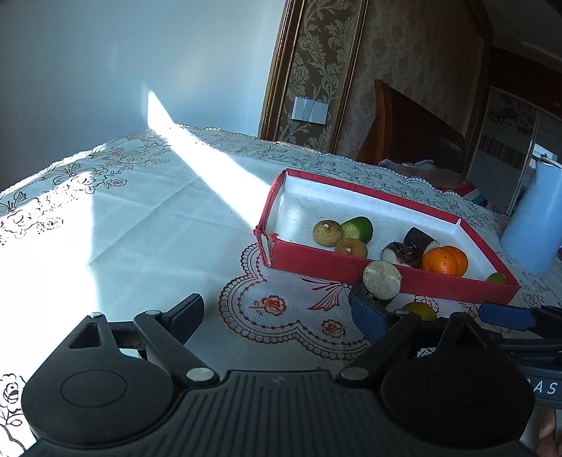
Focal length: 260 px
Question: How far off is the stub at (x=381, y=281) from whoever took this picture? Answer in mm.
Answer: Approximately 186 mm

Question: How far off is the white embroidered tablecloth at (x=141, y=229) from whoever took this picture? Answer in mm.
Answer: Approximately 227 mm

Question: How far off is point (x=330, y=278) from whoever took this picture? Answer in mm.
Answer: Approximately 220 mm

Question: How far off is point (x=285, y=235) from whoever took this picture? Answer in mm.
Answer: Approximately 271 mm

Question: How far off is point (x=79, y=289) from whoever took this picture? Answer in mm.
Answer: Approximately 147 mm

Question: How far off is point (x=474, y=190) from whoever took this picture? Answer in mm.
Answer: Approximately 1563 mm

